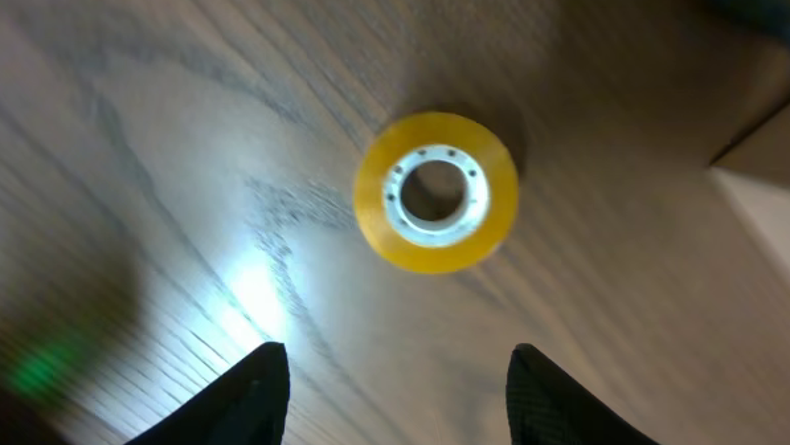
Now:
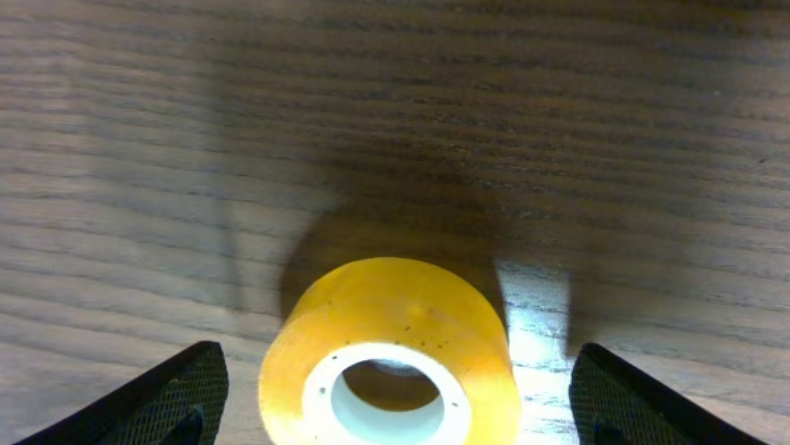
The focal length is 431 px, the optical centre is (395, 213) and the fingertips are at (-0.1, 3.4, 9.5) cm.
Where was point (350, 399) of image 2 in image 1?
[405, 212]
